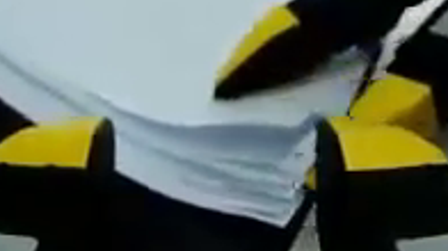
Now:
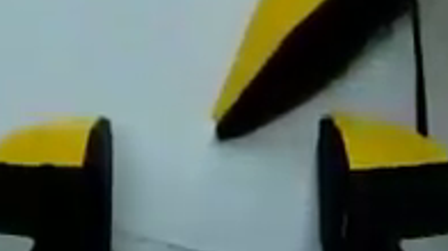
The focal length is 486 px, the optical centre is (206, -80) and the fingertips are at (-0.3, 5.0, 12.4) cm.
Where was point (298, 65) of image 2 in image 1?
[272, 63]
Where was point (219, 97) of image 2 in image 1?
[219, 74]
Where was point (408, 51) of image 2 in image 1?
[359, 71]
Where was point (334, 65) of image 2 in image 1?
[302, 68]
